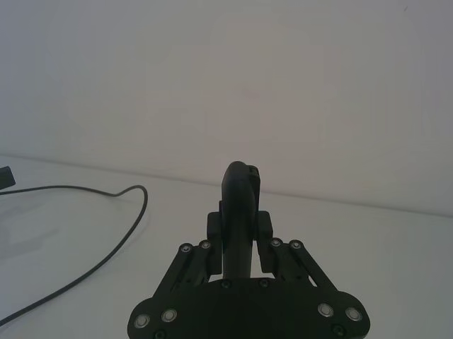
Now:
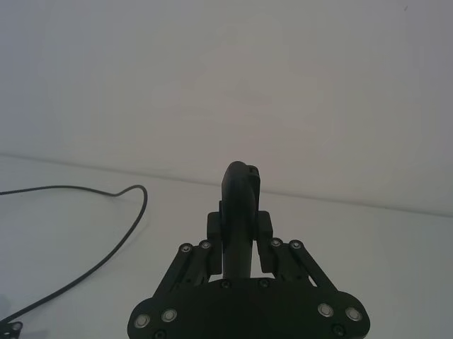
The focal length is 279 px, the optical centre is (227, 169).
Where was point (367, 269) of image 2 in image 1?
[366, 269]
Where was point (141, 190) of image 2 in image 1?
[141, 190]
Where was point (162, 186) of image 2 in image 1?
[162, 186]
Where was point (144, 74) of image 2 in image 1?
[143, 74]
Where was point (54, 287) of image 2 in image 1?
[54, 287]
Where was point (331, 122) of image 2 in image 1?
[331, 122]
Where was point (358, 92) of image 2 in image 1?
[358, 92]
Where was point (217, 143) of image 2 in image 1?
[217, 143]
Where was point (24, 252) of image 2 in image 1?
[24, 252]
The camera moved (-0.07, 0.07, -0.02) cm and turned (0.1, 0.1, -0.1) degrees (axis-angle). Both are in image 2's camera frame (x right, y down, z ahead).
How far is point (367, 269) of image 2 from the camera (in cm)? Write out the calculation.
Match in image 1: (366, 269)
Lens distortion: small
Without the rotation = (366, 269) rotated by (-0.1, -0.1, 0.1) degrees = (365, 270)
Parallax in x = 365 - 367 = -2 px, too small to triangulate
Depth by eye ~ 31.6 cm
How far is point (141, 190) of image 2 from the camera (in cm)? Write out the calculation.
Match in image 1: (141, 190)
Lens distortion: small
Without the rotation = (141, 190) rotated by (-0.1, -0.1, 0.1) degrees = (140, 190)
Parallax in x = 140 - 141 = -1 px, too small to triangulate
Depth by eye ~ 48.7 cm
